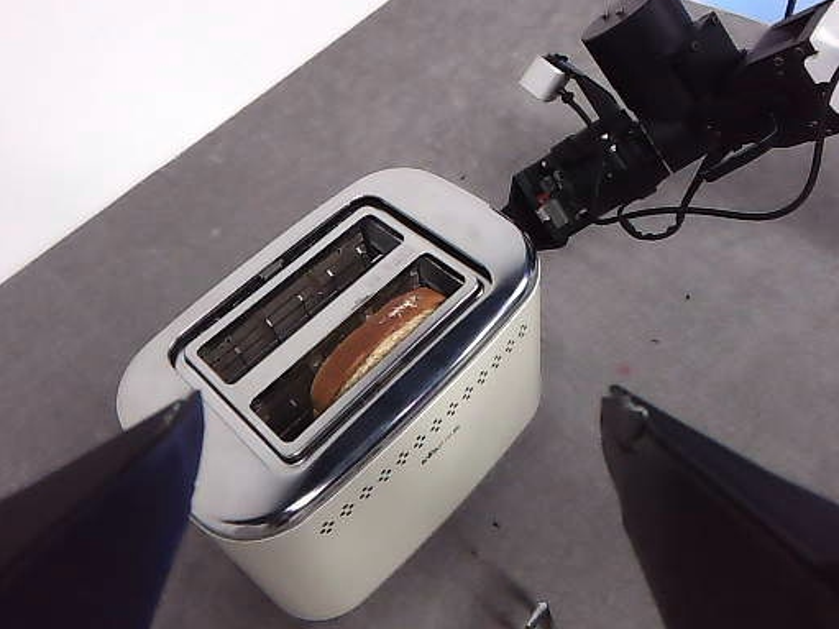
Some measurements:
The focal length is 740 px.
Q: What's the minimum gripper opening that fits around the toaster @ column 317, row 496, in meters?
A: Probably around 0.246 m.
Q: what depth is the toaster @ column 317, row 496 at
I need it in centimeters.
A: Roughly 37.3 cm.
